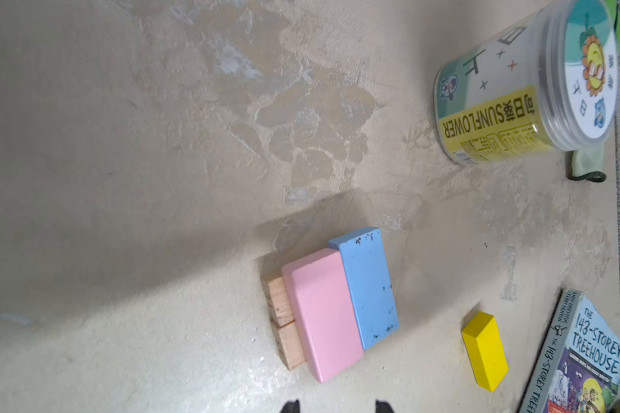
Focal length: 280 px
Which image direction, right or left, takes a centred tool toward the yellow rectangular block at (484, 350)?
Right

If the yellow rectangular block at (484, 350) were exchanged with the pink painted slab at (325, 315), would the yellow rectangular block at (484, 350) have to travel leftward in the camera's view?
Yes

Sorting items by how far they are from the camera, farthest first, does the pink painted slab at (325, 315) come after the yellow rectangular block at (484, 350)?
Yes

